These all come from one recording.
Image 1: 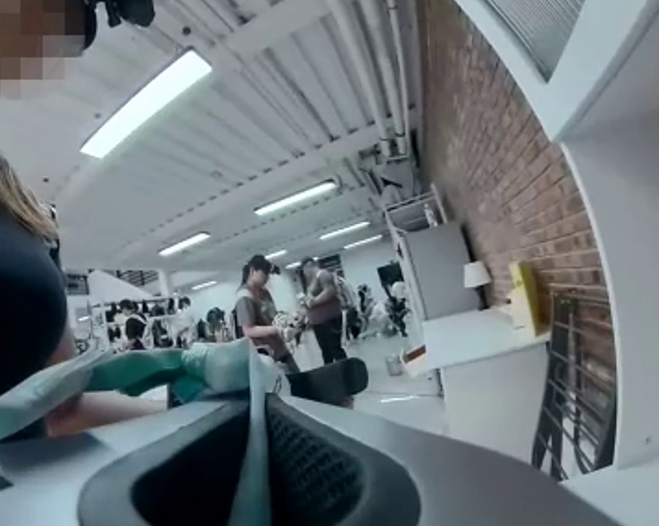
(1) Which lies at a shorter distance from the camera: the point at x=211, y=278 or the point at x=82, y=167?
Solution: the point at x=82, y=167
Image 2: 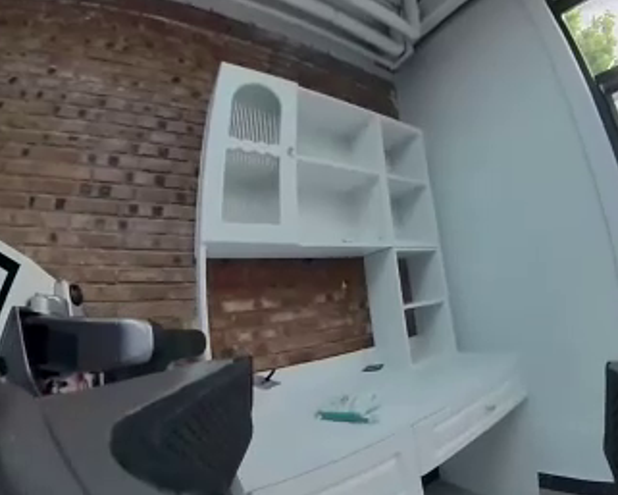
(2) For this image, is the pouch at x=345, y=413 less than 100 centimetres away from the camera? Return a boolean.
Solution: true
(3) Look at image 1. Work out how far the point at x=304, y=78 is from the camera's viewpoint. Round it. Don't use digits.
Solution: two hundred twenty-five centimetres
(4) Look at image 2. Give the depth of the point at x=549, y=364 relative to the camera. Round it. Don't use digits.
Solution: eighty-six centimetres
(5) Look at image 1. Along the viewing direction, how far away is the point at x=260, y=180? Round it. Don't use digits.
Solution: three hundred forty-eight centimetres
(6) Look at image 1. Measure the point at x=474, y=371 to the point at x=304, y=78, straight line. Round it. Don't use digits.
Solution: two hundred fifty centimetres
